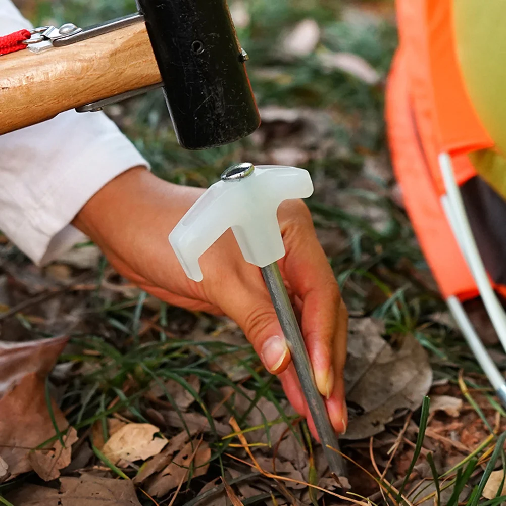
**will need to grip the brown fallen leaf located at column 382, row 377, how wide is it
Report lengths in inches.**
about 1.9 inches

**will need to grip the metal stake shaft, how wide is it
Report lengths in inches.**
about 0.3 inches

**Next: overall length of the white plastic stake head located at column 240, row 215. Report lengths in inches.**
about 2.6 inches

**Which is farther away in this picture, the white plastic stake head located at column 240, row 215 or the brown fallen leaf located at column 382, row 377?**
the brown fallen leaf

